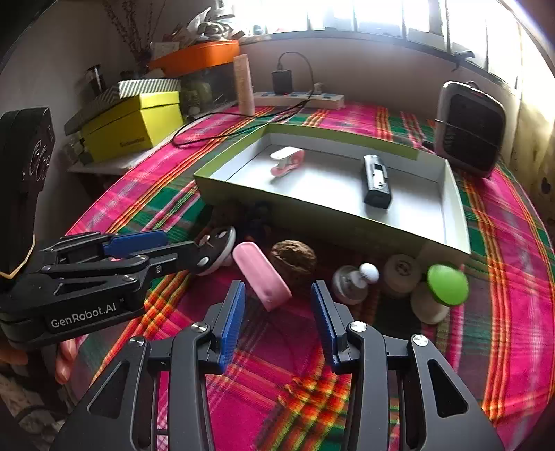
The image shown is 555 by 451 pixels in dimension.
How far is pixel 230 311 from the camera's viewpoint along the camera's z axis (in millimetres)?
90

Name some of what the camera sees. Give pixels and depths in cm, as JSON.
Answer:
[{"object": "pink case", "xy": [262, 275], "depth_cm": 12.6}]

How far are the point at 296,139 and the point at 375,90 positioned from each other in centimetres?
41.8

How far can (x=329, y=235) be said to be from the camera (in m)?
0.157

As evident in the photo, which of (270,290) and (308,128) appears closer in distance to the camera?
(270,290)

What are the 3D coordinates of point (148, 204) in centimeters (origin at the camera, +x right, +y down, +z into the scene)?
(-16.0, -3.6, 23.4)

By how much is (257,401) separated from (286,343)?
0.135ft

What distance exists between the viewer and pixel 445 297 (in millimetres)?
91

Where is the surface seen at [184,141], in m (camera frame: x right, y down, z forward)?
(-0.180, -0.181, 0.366)

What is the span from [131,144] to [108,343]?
44.1 cm

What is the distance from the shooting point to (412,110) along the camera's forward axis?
1.438 feet

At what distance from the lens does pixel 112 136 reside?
366 millimetres

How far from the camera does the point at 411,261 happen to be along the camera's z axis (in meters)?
0.123

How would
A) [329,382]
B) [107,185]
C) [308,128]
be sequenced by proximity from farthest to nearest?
[107,185], [308,128], [329,382]

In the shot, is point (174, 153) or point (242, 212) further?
point (174, 153)

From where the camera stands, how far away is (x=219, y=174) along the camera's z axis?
221 mm

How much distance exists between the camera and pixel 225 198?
18.7 cm

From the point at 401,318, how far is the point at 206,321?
0.392 ft
